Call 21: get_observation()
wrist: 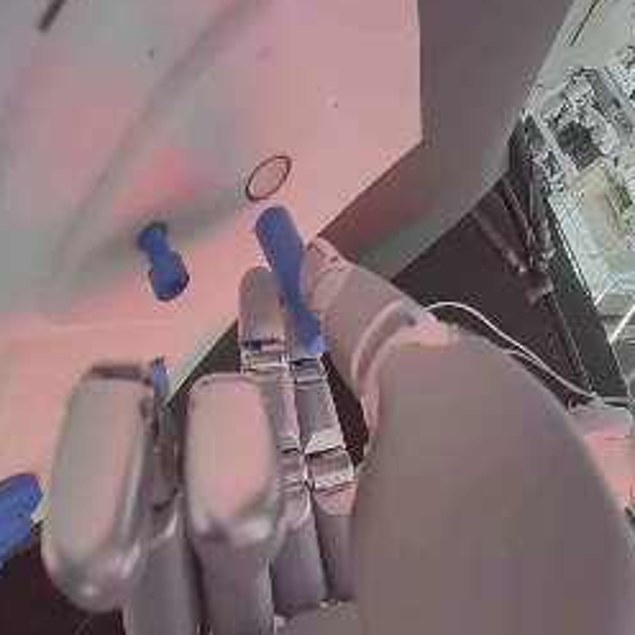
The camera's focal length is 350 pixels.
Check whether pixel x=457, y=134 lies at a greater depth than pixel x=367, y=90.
Yep
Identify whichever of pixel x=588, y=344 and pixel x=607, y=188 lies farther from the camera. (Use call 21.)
Seen from the camera, of pixel x=588, y=344 and pixel x=607, y=188 the further one is pixel x=607, y=188.
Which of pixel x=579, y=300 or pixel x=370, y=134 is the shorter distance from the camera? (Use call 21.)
The nearer to the camera, of pixel x=579, y=300 and pixel x=370, y=134, is pixel x=370, y=134.
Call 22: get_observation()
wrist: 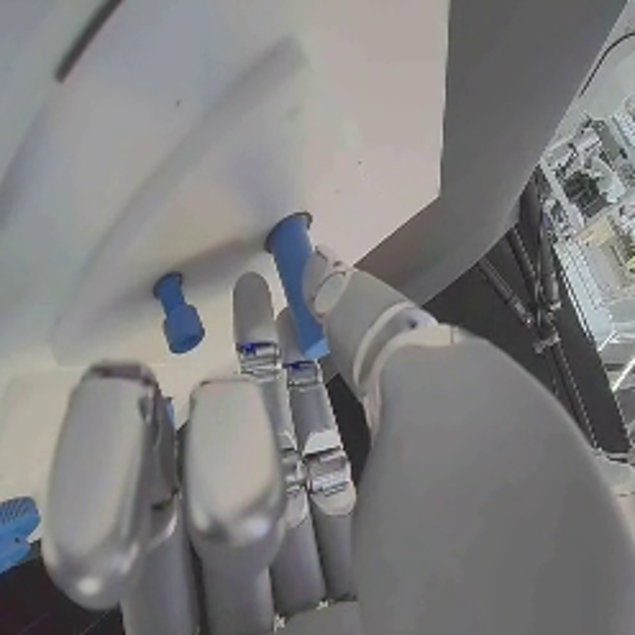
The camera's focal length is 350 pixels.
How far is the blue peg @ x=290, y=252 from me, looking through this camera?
Relative to the camera, the blue peg @ x=290, y=252 sits at a depth of 5.2 inches.
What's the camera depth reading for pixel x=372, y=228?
Seen from the camera, pixel x=372, y=228 lies at a depth of 8.1 inches.
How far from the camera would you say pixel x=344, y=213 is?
Pixel x=344, y=213 sits 6.7 inches from the camera.
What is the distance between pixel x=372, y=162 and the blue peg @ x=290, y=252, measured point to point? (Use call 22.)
A string stretched from pixel x=372, y=162 to the blue peg @ x=290, y=252 would measure 2.0 inches.
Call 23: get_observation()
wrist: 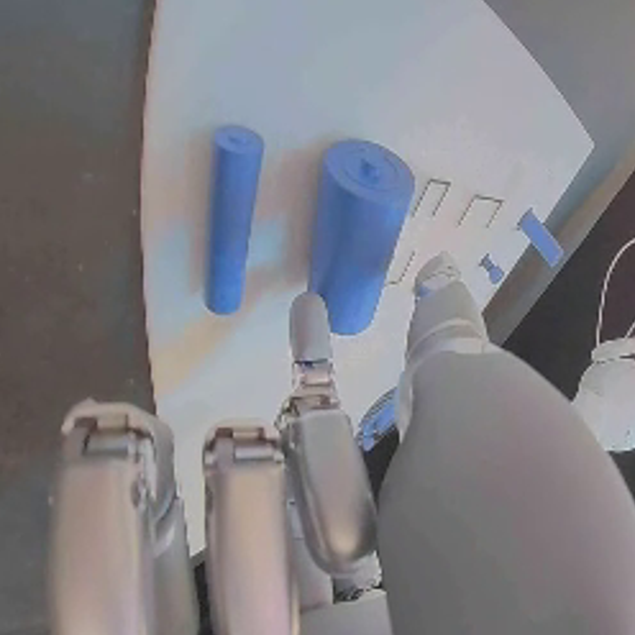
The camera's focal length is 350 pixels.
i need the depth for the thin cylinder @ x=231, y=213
The camera sees the thin cylinder @ x=231, y=213 at a depth of 3.9 inches.
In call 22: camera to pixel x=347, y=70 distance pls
Pixel x=347, y=70 lies at roughly 3.9 inches from the camera.
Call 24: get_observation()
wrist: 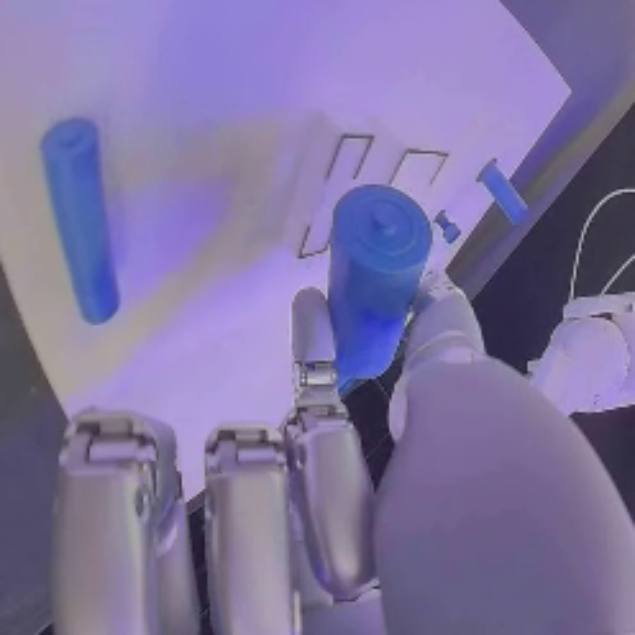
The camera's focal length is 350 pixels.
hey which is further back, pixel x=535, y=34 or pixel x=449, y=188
Comparing how far pixel x=535, y=34 and pixel x=449, y=188 are from the camera, the farther is pixel x=449, y=188.
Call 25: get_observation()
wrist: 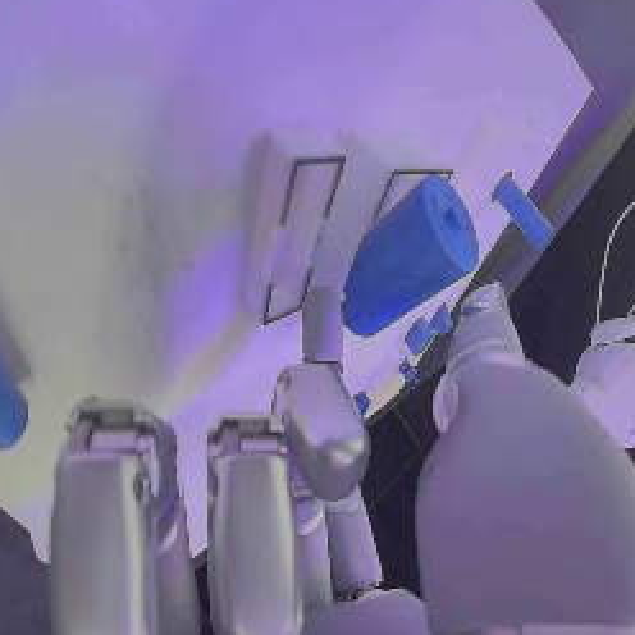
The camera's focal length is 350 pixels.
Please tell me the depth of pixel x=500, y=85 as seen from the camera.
The range from the camera to pixel x=500, y=85 is 5.5 inches.
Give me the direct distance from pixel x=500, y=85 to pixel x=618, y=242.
The distance of pixel x=500, y=85 from pixel x=618, y=242 is about 23.5 inches.
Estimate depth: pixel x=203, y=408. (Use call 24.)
Pixel x=203, y=408 sits 9.0 inches from the camera.
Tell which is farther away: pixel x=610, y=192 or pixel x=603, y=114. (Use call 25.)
Out of pixel x=610, y=192 and pixel x=603, y=114, the one further from the camera is pixel x=610, y=192.
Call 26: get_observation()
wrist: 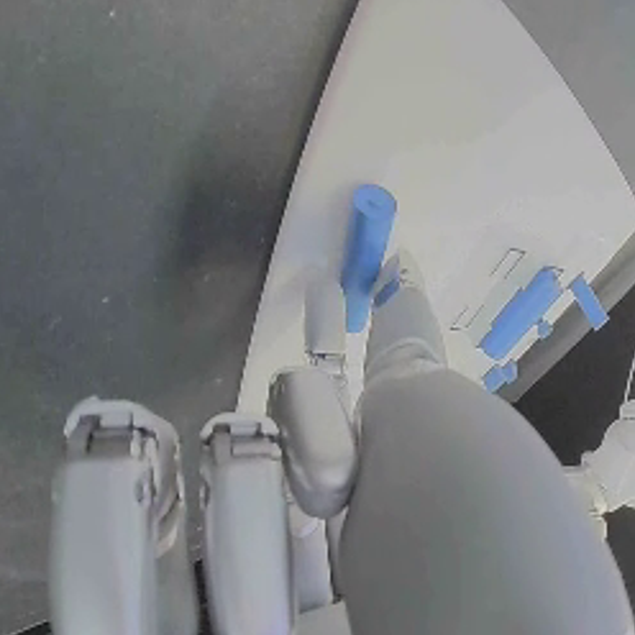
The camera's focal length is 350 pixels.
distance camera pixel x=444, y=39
The photo places pixel x=444, y=39 at a depth of 3.3 inches.
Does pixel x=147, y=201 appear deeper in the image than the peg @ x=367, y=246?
Nope
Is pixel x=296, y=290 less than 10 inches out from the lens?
Yep
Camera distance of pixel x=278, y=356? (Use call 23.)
The camera is separated from pixel x=278, y=356 by 7.5 inches.
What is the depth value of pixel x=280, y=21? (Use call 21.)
The camera is separated from pixel x=280, y=21 by 3.6 inches.
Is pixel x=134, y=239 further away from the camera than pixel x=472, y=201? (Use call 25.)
Nope
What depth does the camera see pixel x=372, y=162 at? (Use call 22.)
By my estimate, pixel x=372, y=162 is 5.8 inches from the camera.
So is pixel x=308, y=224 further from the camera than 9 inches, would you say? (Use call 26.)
Nope
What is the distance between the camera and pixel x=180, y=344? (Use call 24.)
By my estimate, pixel x=180, y=344 is 6.6 inches from the camera.
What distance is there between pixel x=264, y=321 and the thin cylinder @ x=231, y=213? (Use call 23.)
A straight line from pixel x=264, y=321 to the thin cylinder @ x=231, y=213 would be 2.8 inches long.
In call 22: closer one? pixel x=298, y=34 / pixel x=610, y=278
From the camera's viewpoint, the closer of pixel x=298, y=34 and pixel x=610, y=278 is pixel x=298, y=34.
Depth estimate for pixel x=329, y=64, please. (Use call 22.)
Along the camera's viewing axis, pixel x=329, y=64 is 3.7 inches out.
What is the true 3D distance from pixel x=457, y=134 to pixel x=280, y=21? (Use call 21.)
The direct distance between pixel x=457, y=134 and pixel x=280, y=21 works out to 8.3 inches.
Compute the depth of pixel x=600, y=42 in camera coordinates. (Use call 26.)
The range from the camera to pixel x=600, y=42 is 3.9 inches.
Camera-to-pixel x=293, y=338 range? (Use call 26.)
The estimated depth of pixel x=293, y=338 from the camera is 6.0 inches.
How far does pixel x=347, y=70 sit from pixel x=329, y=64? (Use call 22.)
As the crow flies, pixel x=329, y=64 to pixel x=347, y=70 is 0.3 inches.
